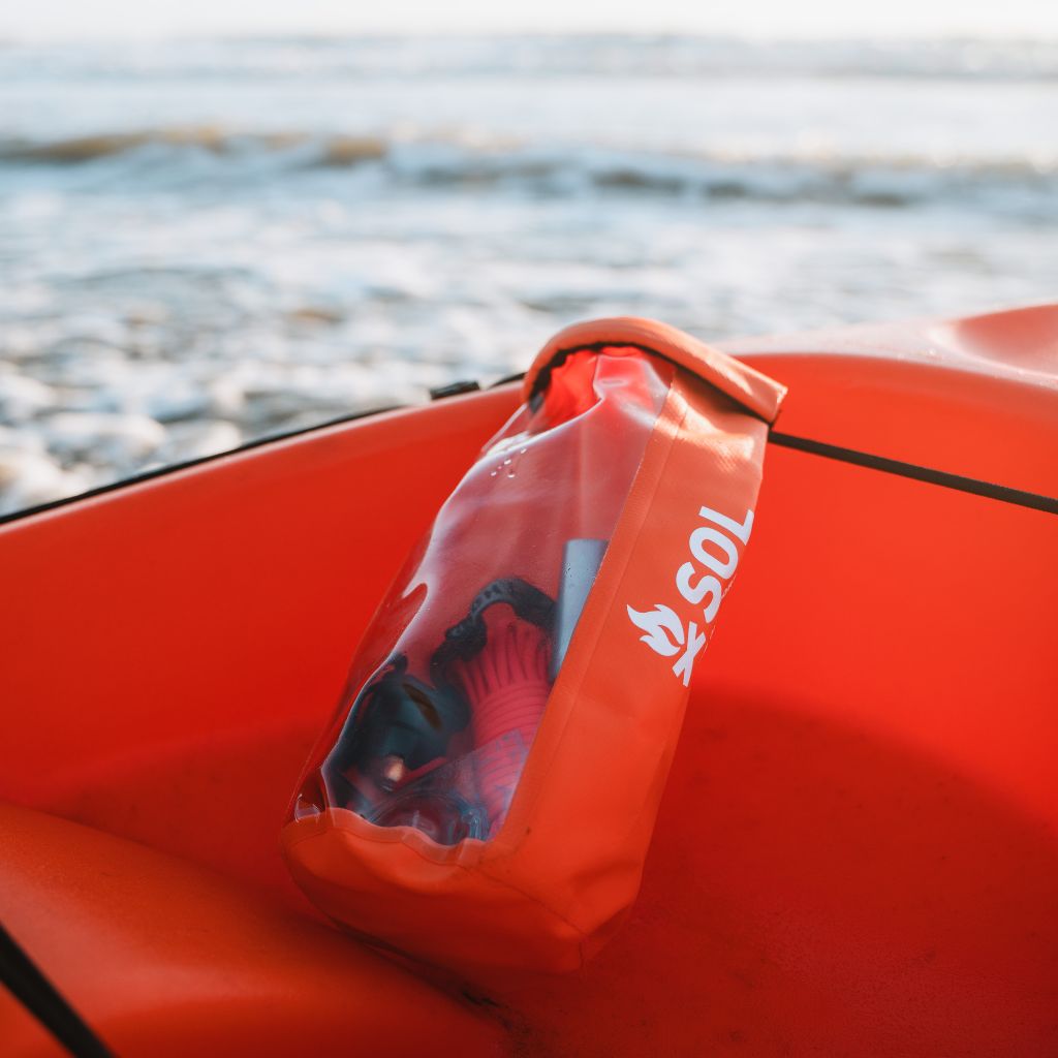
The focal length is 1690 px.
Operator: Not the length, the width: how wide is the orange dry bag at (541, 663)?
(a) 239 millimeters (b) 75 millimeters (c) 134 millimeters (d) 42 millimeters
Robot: c
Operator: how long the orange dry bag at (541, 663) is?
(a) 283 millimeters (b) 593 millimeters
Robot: a
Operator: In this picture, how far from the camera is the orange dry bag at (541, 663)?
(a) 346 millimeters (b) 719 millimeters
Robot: b
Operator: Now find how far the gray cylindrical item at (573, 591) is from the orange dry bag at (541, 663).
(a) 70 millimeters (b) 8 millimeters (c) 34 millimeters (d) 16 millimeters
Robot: c
